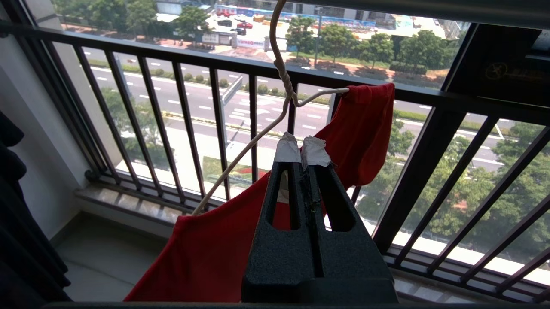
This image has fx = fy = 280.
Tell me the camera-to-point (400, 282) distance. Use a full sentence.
The distance between the lens and point (400, 282) is 109.3 centimeters.
